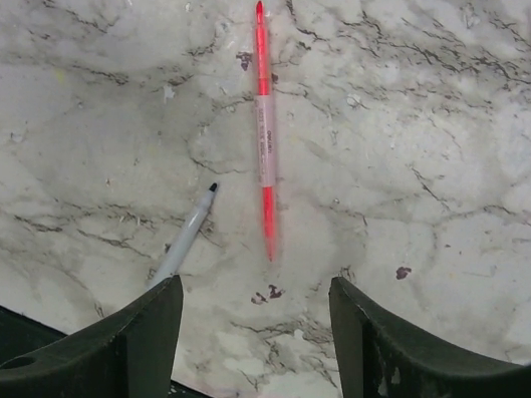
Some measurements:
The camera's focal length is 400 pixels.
1. In an upside-down mirrored copy of this picture, flipped only top to bottom, which half holds the whitish pen @ (185, 243): right or left?
left
2. Compared with the right side of the image, does the left side show less or more of the whitish pen @ (185, 243)?
more
